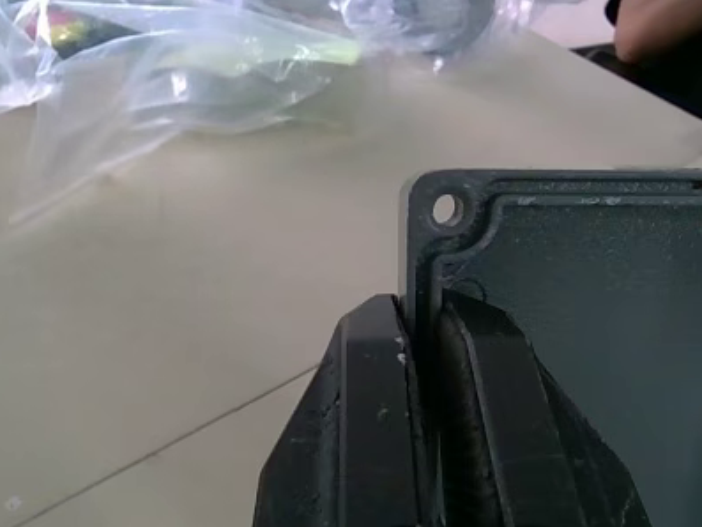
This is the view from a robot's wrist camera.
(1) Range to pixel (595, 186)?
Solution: Approximately 9.4 centimetres.
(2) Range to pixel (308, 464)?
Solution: Approximately 6.5 centimetres.
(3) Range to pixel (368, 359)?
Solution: Approximately 7.5 centimetres.
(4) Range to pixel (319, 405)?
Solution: Approximately 7.2 centimetres.
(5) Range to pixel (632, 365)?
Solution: Approximately 10.7 centimetres.
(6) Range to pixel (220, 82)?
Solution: Approximately 40.8 centimetres.
